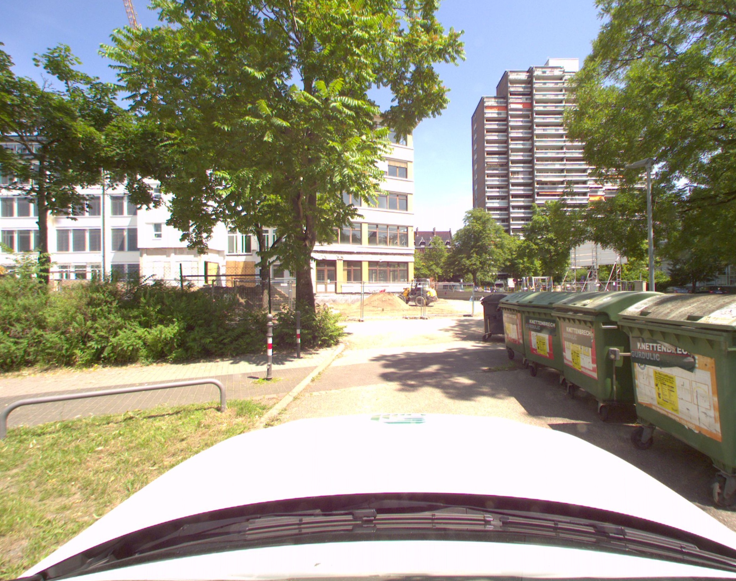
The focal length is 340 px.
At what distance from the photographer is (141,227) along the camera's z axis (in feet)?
127

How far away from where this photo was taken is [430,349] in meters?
8.97

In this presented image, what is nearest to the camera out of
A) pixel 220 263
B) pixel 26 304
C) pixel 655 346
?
pixel 655 346

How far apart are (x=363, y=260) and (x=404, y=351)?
2975cm

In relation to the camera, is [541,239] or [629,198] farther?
[541,239]

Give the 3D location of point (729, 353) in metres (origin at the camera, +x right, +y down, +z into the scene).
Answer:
(2.50, 0.43, 2.19)

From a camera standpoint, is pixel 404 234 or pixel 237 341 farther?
pixel 404 234

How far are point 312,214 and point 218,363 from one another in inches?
183

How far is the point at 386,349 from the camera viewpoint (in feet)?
29.7

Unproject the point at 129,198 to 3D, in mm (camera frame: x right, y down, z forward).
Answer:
(-5450, -2117, 8354)

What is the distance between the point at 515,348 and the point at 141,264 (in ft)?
140

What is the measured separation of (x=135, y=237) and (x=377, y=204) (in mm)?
44794

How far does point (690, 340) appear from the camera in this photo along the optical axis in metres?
2.42

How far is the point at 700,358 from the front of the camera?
2325mm

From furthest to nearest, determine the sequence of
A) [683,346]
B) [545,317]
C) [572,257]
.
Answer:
[572,257] > [545,317] > [683,346]

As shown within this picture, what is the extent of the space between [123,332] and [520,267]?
6148 centimetres

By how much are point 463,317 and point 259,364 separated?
15.2 meters

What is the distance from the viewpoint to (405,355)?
26.3ft

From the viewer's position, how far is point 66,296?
8105mm

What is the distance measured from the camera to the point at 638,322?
2.96m

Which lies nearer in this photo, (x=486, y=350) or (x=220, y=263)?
(x=486, y=350)

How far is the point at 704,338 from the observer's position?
7.30 feet

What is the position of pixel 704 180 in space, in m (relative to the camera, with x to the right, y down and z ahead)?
(11.33, -3.66, 10.61)
